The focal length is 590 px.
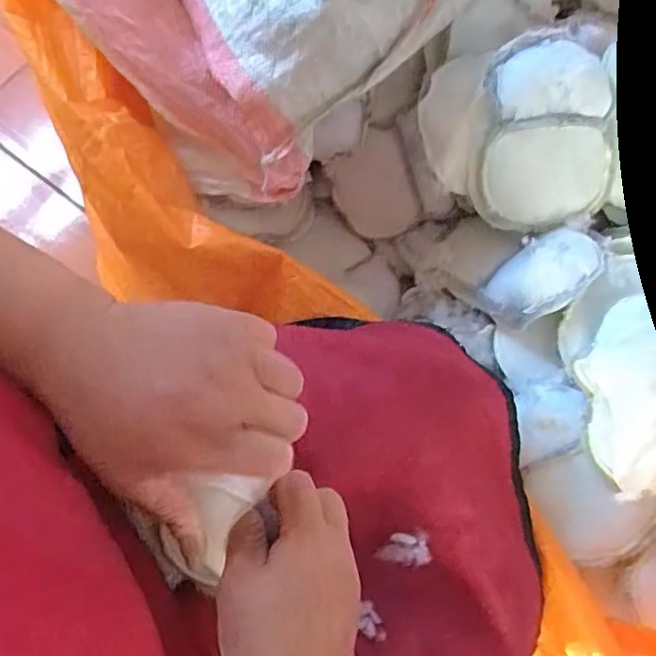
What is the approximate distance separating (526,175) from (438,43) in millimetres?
176

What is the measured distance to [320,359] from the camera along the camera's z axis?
0.439m

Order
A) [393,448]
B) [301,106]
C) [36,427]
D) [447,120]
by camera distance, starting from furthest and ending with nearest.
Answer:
[447,120], [301,106], [393,448], [36,427]

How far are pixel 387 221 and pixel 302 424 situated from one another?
1.517 ft

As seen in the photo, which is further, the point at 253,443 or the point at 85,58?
the point at 85,58

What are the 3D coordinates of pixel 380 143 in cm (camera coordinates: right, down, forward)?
(5.9, -21.0, 67.0)

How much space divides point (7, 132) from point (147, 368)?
890mm

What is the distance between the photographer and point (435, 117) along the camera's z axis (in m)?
0.574

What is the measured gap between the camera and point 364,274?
718 mm

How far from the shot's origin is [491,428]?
0.464 meters

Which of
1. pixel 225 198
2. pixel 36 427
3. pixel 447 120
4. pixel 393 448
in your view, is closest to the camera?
pixel 36 427

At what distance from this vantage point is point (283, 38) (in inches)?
19.10

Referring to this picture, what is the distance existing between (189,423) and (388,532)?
22.3 centimetres

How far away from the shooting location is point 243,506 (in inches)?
12.62

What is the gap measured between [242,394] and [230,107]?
360 millimetres

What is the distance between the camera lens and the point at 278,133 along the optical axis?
1.744 ft

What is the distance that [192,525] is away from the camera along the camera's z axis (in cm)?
29.8

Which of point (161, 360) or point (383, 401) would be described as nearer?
point (161, 360)

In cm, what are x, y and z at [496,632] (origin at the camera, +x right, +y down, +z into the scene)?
(12.2, 22.1, 42.7)

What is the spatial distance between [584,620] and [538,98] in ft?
1.489

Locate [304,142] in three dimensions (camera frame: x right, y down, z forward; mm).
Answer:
(-22, -177, 560)

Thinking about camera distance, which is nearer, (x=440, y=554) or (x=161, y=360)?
(x=161, y=360)

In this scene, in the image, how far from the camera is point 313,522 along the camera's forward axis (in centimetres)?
30.8
